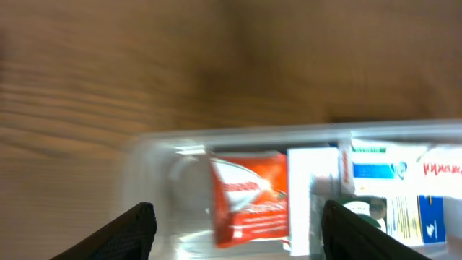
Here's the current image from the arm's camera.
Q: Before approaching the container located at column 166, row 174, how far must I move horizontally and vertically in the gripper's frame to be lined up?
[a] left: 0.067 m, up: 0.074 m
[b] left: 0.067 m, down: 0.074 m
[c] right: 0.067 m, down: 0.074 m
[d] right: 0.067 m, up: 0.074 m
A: [b]
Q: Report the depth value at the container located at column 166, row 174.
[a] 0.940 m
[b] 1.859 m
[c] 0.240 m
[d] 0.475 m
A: [c]
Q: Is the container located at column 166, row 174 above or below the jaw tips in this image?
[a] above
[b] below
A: [a]
